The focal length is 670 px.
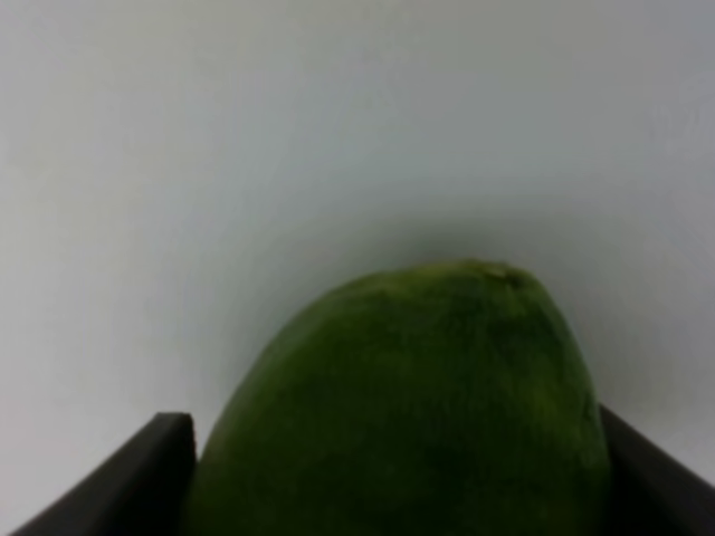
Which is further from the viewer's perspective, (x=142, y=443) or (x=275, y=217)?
(x=275, y=217)

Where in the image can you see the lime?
(402, 413)

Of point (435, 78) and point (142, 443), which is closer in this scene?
point (142, 443)

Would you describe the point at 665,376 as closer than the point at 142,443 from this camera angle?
No

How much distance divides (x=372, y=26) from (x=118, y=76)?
0.054m

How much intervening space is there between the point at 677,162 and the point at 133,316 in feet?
0.388

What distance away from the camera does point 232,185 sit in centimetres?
14.4

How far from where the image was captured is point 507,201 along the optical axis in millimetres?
139

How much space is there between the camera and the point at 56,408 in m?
0.154

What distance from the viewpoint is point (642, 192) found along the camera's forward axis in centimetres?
13.7

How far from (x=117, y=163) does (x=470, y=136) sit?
75 millimetres

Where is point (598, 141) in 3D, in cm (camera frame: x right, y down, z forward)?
(4.8, -2.7, 13.6)

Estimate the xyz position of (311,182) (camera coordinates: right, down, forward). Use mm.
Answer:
(-10, -19, 142)

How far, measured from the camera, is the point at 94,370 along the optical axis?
15.2 centimetres

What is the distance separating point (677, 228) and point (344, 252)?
0.222 ft

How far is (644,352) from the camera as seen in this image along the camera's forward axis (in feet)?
0.464

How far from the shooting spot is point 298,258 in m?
0.145

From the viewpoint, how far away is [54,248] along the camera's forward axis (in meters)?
0.149
